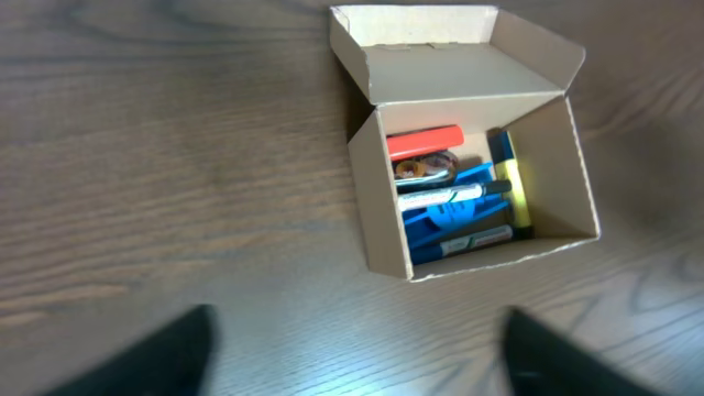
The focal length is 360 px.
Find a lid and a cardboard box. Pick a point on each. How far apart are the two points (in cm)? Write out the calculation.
Lid: at (421, 53), depth ≈ 37.8 cm
Cardboard box: at (458, 65), depth ≈ 35.9 cm
Gap in the image plane ≈ 3.9 cm
Depth gap = 37.8 − 35.9 = 1.9 cm
Total distance = √(gap in the image plane² + depth gap²) = √(3.9² + 1.9²) = 4.3 cm
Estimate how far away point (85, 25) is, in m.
0.327
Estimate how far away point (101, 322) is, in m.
0.298
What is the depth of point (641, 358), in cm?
43.1
